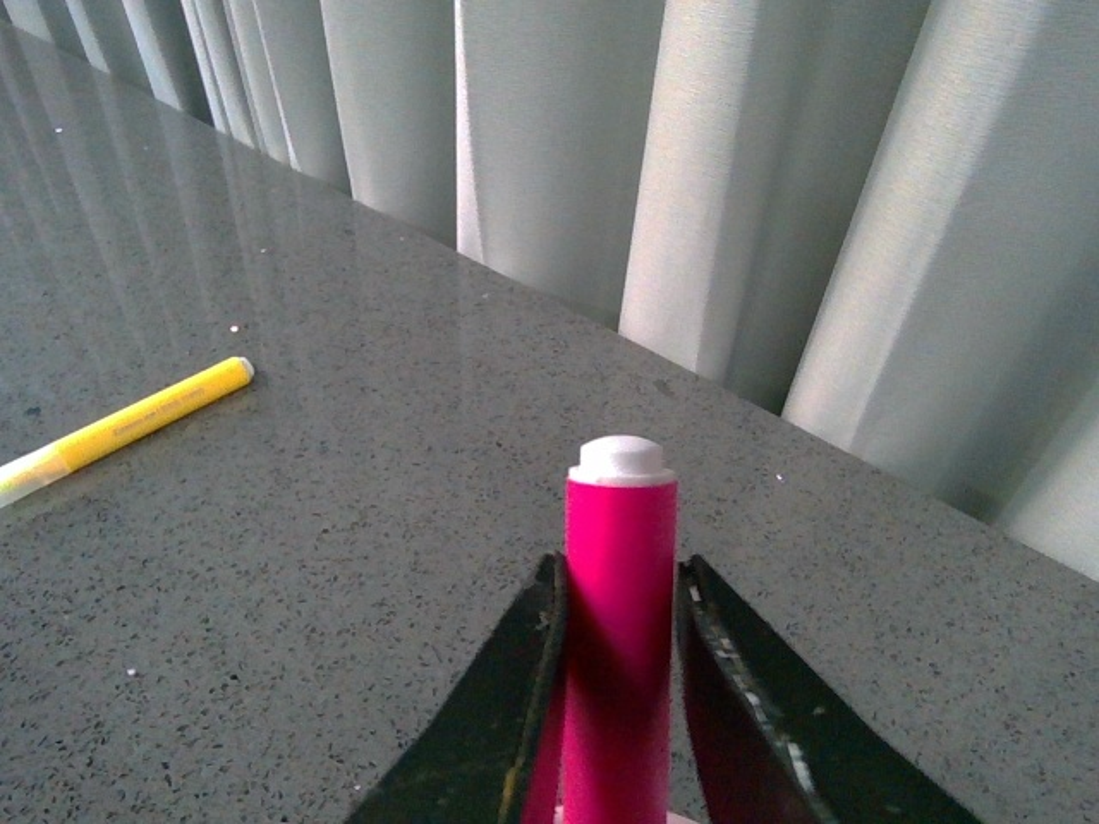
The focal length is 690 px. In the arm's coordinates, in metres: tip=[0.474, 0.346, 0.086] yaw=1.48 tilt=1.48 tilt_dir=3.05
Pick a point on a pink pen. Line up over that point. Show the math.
Pink pen: at (620, 498)
Going straight down, the gripper lands at: (604, 573)
Error right in the picture ≈ 0.000 m
Error up in the picture ≈ -0.003 m
Picture right, in the arm's axes = (cos(yaw), sin(yaw)) = (cos(1.48), sin(1.48)) = (0.091, 0.996)
Picture up, in the arm's axes = (-sin(yaw), cos(yaw)) = (-0.996, 0.091)
Move = error right × picture right + error up × picture up = 0.000 × (0.091, 0.996) + (-0.003) × (-0.996, 0.091) = (0.003, 0.000) m
New position = tip + move = (0.474, 0.346) + (0.003, 0.000) = (0.477, 0.346) m
Distance to move = √(0.003² + 0.000²) = 0.003 m
Lined up before moving (within 0.02 m)? 0.003 < 0.02, so yes
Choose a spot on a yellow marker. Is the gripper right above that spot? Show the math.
Yellow marker: at (36, 471)
Going straight down, the gripper lands at: (604, 573)
Error right in the picture ≈ -0.226 m
Error up in the picture ≈ 0.156 m
Picture right, in the arm's axes = (cos(yaw), sin(yaw)) = (cos(1.48), sin(1.48)) = (0.091, 0.996)
Picture up, in the arm's axes = (-sin(yaw), cos(yaw)) = (-0.996, 0.091)
Move = error right × picture right + error up × picture up = -0.226 × (0.091, 0.996) + 0.156 × (-0.996, 0.091) = (-0.176, -0.211) m
New position = tip + move = (0.474, 0.346) + (-0.176, -0.211) = (0.298, 0.135) m
Distance to move = √((-0.176)² + (-0.211)²) = 0.275 m
Lined up (within 0.02 m)? 0.275 ≥ 0.02, so no
